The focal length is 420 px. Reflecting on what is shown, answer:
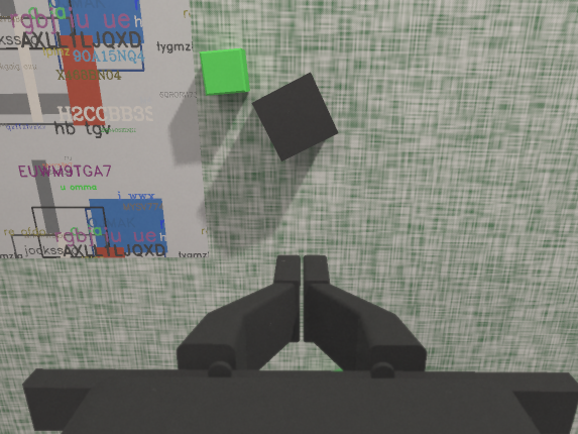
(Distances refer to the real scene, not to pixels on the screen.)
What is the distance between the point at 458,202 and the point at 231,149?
0.19 metres

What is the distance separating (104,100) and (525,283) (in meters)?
0.38

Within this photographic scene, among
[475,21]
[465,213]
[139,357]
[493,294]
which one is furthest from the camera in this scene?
[139,357]

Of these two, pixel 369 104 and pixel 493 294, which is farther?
pixel 493 294

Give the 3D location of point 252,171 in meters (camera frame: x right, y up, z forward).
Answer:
(-0.029, 0.036, 0.338)

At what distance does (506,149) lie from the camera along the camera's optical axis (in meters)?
0.33

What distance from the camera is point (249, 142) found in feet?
1.08

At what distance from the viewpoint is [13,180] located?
0.34m

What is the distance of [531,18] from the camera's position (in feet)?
0.98

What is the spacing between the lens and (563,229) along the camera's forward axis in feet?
1.15

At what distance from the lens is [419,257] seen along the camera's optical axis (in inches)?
14.13

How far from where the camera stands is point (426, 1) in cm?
29.8

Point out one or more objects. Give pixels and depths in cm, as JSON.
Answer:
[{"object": "block", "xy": [296, 117], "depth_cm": 28.2}, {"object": "cube", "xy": [225, 72], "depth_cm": 28.8}]

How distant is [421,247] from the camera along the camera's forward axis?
0.36 m

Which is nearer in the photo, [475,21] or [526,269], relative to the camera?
[475,21]

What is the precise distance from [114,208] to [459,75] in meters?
0.29

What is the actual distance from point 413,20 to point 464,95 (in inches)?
2.64

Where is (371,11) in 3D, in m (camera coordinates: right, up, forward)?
(0.059, 0.146, 0.300)
